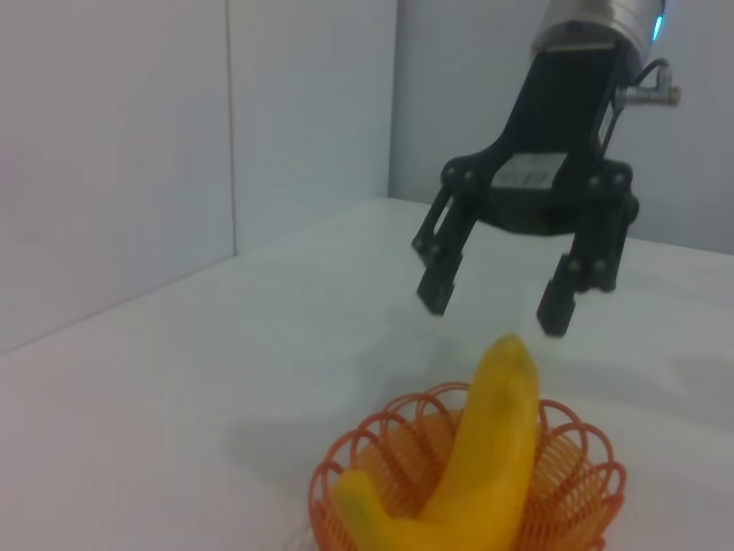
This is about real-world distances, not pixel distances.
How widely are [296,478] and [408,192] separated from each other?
2.242 feet

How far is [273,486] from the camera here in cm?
40.9

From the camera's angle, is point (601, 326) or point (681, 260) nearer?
point (601, 326)

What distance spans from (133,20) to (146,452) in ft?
1.139

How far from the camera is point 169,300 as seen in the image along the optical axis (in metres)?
0.652

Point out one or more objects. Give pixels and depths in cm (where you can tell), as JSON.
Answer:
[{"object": "basket", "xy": [585, 483], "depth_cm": 36.9}, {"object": "banana", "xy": [493, 460]}]

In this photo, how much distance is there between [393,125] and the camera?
1021 millimetres

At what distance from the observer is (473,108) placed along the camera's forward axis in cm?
96.5

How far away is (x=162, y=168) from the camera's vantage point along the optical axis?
63.2 centimetres

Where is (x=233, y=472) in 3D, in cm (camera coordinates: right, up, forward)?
(-7.5, -11.6, 41.9)

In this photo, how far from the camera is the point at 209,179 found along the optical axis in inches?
27.27

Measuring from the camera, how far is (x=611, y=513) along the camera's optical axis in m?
0.339

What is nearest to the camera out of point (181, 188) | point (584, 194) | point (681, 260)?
point (584, 194)

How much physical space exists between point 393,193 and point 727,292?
0.483 meters

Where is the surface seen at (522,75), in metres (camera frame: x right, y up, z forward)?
(0.214, 0.267, 0.923)

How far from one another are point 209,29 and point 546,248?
45.7 cm

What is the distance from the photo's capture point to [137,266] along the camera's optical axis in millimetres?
633
